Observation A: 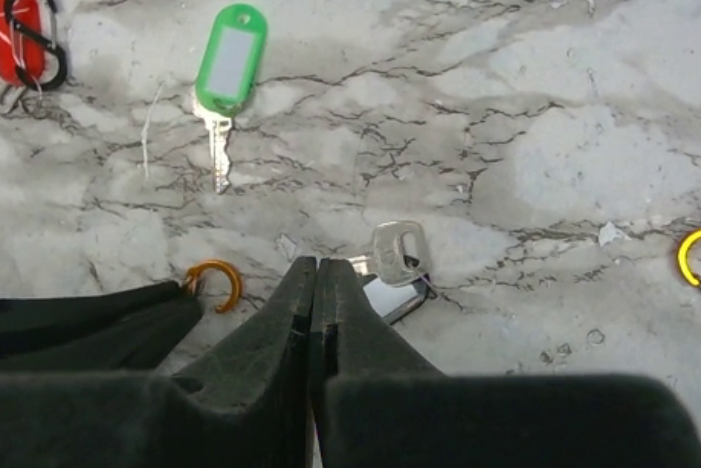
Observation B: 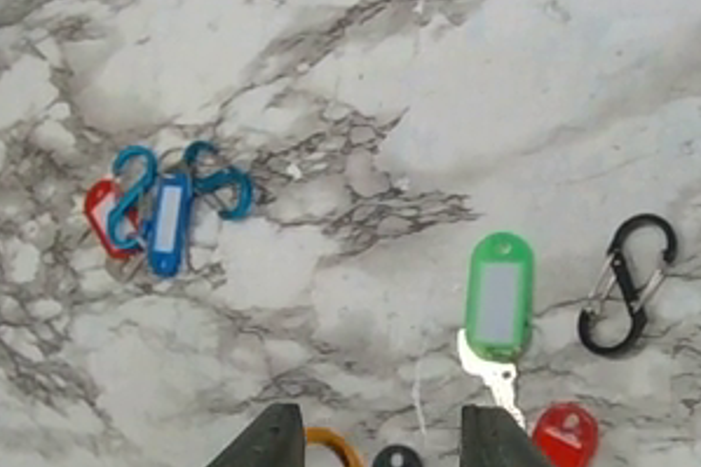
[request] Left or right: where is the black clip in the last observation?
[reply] right
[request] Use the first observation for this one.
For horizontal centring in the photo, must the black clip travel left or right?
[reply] right
